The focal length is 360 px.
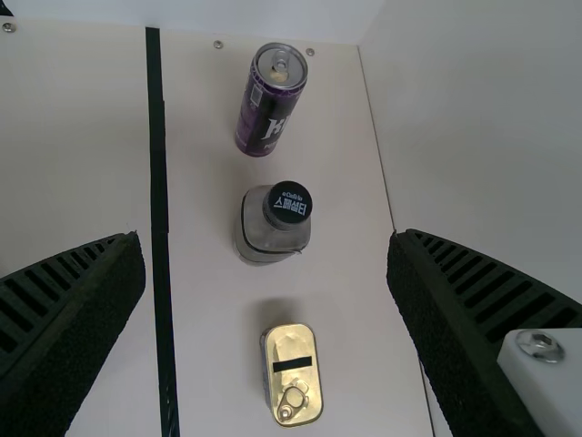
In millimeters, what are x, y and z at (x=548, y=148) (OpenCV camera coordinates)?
(218, -59, 299)

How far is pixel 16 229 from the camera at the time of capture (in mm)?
383

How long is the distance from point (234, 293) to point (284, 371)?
107 millimetres

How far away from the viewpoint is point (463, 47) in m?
0.378

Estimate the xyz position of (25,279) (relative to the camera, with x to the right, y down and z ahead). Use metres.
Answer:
(-0.060, 0.014, 0.079)

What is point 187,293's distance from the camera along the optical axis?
0.412 m

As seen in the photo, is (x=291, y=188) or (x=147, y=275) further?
(x=147, y=275)

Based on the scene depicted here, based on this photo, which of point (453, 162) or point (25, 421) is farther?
point (453, 162)

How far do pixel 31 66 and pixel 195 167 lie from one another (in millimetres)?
232

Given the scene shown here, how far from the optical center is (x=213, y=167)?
0.461m

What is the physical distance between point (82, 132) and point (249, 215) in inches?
10.18

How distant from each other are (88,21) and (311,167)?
354mm

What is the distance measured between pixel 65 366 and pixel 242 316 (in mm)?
362

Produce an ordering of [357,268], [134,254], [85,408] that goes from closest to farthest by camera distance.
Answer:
[134,254] < [85,408] < [357,268]

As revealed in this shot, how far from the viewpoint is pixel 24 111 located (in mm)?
418

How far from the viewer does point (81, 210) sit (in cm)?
40.6

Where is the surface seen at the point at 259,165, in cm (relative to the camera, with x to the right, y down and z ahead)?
(-4.3, -7.1, 47.9)

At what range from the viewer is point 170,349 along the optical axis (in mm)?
392

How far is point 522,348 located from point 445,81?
414 millimetres

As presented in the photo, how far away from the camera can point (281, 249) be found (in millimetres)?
334

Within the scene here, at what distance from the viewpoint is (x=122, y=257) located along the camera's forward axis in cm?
9.6

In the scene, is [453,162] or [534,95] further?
[453,162]

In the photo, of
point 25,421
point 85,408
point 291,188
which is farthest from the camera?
point 85,408
